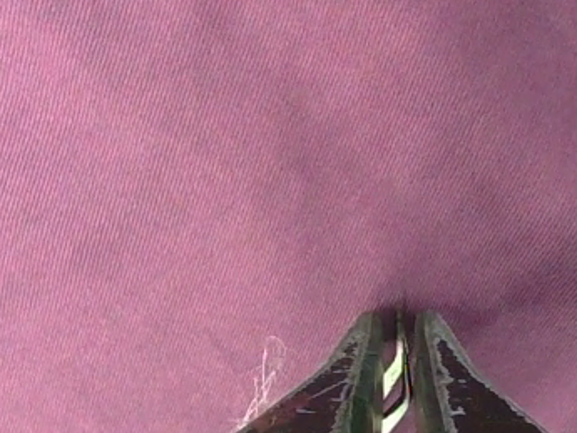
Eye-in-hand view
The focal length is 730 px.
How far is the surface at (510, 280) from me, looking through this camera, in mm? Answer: 141 millimeters, roughly.
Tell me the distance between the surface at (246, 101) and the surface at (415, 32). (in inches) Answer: 1.3 inches or so.
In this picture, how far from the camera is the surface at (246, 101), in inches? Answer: Maybe 5.4 inches.
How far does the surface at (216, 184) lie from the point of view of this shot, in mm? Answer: Roughly 143 millimeters.
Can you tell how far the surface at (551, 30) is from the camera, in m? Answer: Close to 0.124 meters.
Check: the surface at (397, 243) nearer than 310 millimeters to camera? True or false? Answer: True.
